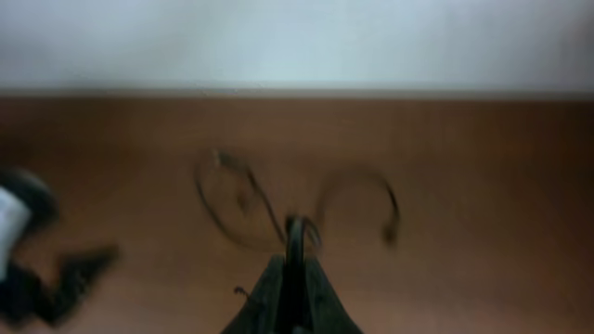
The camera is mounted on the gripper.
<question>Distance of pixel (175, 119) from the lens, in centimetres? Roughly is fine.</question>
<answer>68 cm.</answer>
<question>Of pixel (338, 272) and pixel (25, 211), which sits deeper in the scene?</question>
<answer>Pixel (338, 272).</answer>
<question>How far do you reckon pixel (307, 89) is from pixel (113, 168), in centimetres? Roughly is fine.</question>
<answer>45 cm.</answer>
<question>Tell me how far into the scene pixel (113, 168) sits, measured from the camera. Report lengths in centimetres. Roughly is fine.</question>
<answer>64 cm.</answer>
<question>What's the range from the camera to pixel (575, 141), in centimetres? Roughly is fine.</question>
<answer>57 cm.</answer>
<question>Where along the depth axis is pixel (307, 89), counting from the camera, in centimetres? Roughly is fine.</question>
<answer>67 cm.</answer>
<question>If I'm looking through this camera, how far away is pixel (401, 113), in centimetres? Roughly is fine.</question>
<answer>63 cm.</answer>
